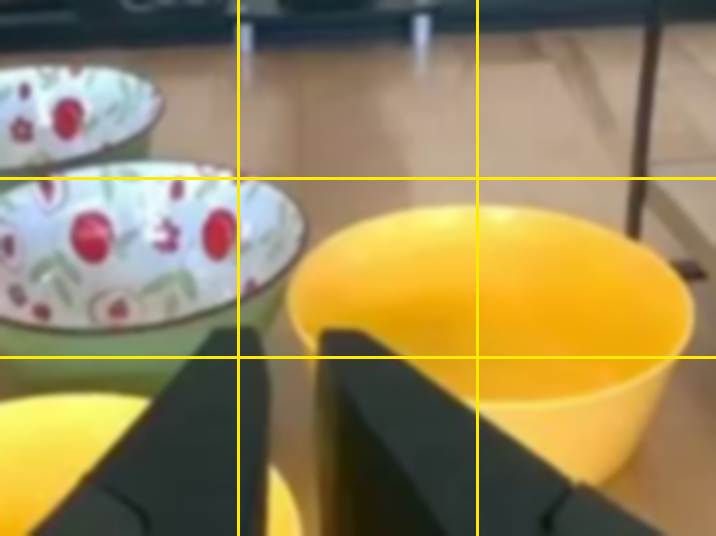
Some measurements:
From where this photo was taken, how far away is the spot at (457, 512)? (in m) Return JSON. {"estimate_m": 0.073}
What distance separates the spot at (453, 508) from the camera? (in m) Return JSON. {"estimate_m": 0.074}
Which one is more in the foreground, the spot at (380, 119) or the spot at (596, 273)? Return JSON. {"estimate": "spot at (596, 273)"}
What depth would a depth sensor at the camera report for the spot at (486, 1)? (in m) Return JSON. {"estimate_m": 0.725}
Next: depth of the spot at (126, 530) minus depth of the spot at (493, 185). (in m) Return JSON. {"estimate_m": -0.496}
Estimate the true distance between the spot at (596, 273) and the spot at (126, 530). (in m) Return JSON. {"estimate_m": 0.353}
